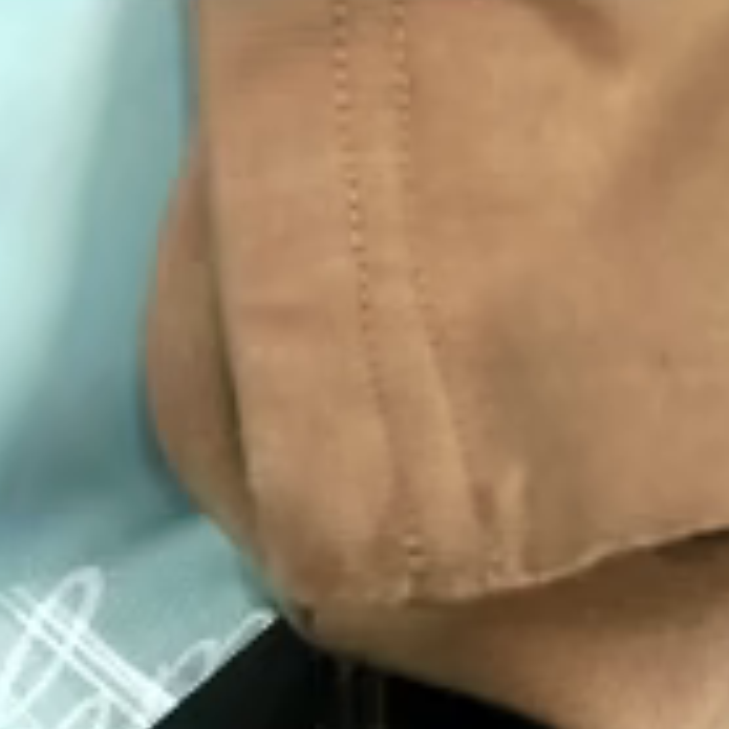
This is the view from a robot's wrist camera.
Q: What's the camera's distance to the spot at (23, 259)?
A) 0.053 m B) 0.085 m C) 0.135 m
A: C
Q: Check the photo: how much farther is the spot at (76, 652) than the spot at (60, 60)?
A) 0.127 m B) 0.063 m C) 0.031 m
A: C
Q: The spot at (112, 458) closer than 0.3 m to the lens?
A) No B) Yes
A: B
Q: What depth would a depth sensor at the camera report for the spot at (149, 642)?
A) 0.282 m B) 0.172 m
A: B
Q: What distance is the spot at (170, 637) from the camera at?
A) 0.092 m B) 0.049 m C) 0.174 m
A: C
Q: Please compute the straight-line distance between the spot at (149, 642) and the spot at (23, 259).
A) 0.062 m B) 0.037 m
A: A
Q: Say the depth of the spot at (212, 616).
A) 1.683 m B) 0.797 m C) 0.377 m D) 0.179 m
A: D
